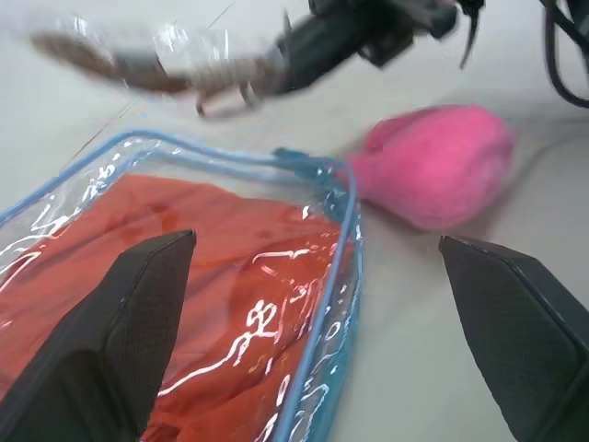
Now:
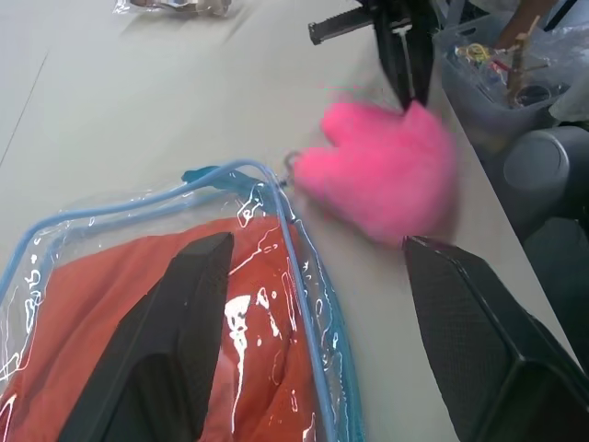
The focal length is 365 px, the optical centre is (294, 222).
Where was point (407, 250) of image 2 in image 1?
on the gripper
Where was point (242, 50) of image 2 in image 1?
hidden
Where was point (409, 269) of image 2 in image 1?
on the gripper
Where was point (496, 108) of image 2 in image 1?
out of view
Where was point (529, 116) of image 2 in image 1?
out of view
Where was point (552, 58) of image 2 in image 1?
out of view
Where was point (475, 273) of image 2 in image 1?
on the gripper
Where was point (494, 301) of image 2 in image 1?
on the gripper
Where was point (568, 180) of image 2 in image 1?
out of view
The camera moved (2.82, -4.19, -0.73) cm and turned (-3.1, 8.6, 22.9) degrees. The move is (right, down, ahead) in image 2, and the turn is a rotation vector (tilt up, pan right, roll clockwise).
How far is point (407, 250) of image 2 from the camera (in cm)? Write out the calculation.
In image 1: it moves with the camera, so can't triangulate
Depth ≈ 10.1 cm
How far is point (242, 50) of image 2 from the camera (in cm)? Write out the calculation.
In image 1: hidden, so can't triangulate
Depth ≈ 41.2 cm
